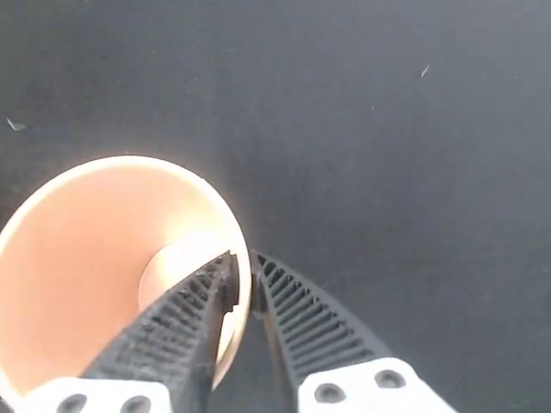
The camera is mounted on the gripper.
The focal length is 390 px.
How far is the spot at (498, 106) from me, looking through this camera?
A. 0.543 m B. 0.270 m
B
How much distance separates the camera from the spot at (75, 73)?
A. 0.114 m B. 0.217 m
B
camera to the spot at (485, 134) distance pls
A. 0.052 m B. 0.152 m C. 0.260 m D. 0.089 m
C
Could you estimate how far the spot at (52, 126) is from the camera?
A. 0.313 m B. 0.724 m C. 0.476 m D. 0.206 m
D
From the spot at (35, 176), how far is the spot at (75, 73)?
A. 0.063 m B. 0.038 m
A
how far away is the spot at (387, 303) from the camera in this shot
A. 0.213 m B. 0.332 m
A
